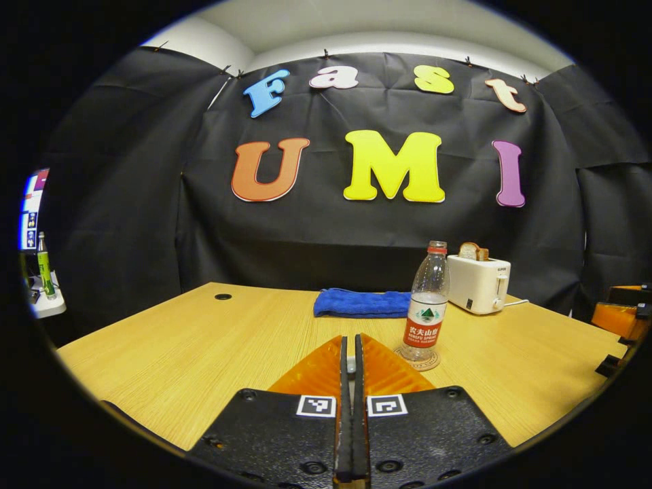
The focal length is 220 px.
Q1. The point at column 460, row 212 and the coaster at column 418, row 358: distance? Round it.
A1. About 55 cm.

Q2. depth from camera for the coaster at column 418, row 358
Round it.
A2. About 28 cm.

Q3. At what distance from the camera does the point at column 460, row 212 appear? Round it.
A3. About 60 cm.

